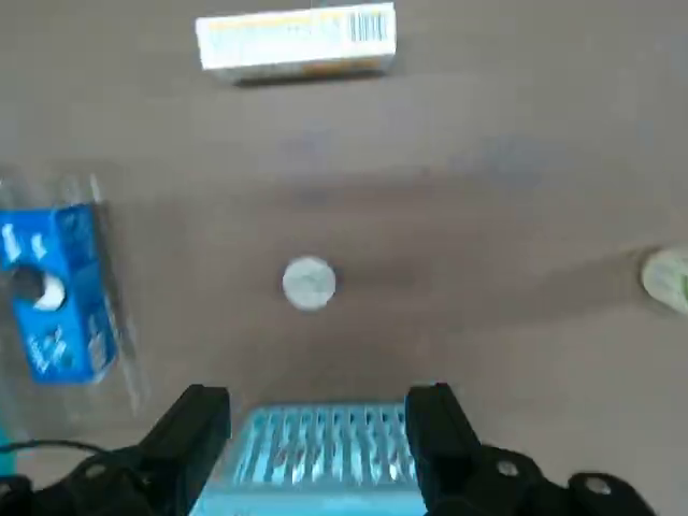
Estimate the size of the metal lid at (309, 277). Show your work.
True size ≈ 6.3 cm
Endpoints: (309, 256), (309, 310)
Size in pixels = 310 - 256 = 54 px
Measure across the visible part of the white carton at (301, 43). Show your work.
True size ≈ 15.8 cm
Endpoints: (199, 52), (396, 36)
Size in pixels = √((396 - 199)² + (52 - 36)²) = 198 px
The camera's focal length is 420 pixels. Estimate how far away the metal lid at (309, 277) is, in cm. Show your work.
Depth = focal length · true size / size in pixels = 420 · 6.3 / 54 = 49.0 cm
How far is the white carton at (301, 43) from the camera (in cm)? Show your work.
Depth = focal length · true size / size in pixels = 420 · 15.8 / 198 = 33.5 cm
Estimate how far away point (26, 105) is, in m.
0.428
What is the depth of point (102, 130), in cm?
43.5
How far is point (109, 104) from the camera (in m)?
0.428
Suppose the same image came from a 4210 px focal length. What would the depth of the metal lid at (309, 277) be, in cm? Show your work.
Depth = focal length · true size / size in pixels = 4210 · 6.3 / 54 = 491.2 cm
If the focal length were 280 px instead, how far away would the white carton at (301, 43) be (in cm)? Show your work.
Depth = focal length · true size / size in pixels = 280 · 15.8 / 198 = 22.3 cm
